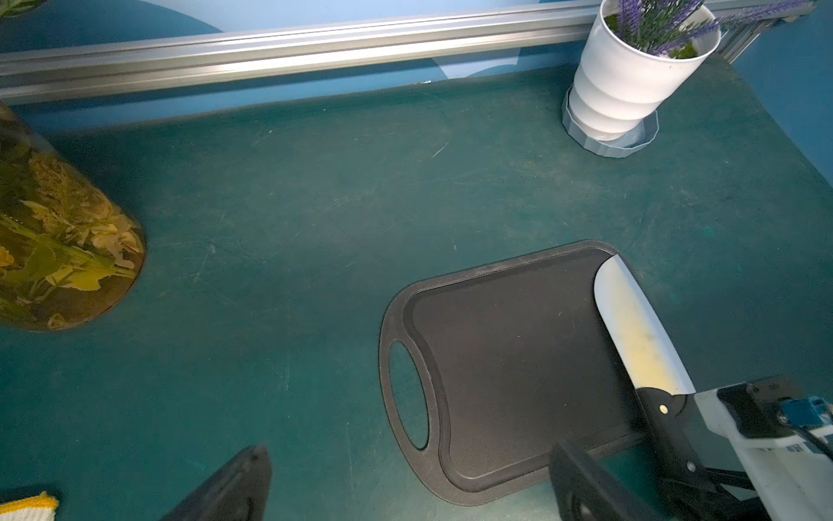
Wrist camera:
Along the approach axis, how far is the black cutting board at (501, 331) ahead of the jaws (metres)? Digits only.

0.185

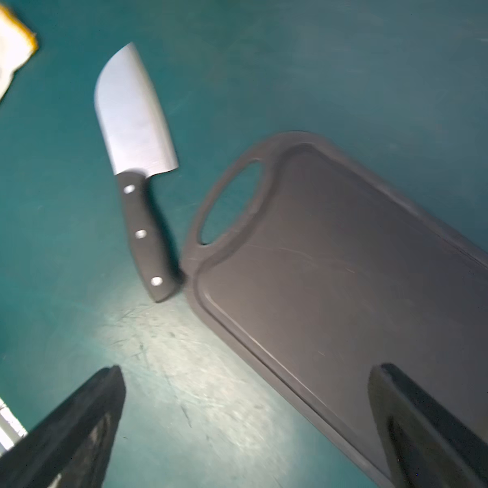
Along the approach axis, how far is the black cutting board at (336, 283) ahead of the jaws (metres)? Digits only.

0.151

